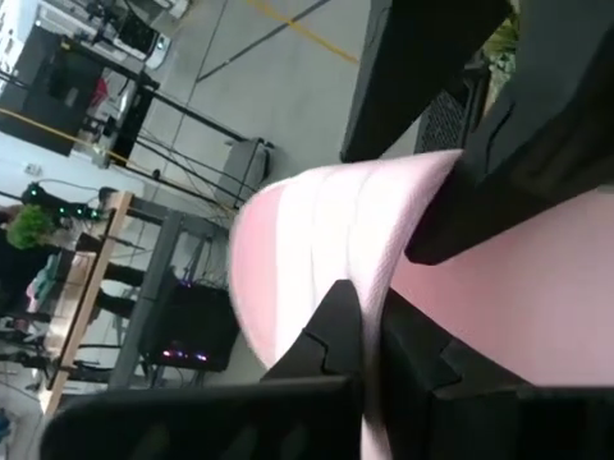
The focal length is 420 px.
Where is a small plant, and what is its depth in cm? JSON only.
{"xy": [31, 229], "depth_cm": 213.0}
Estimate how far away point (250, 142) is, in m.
3.000
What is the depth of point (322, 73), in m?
2.879
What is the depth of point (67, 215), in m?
2.432
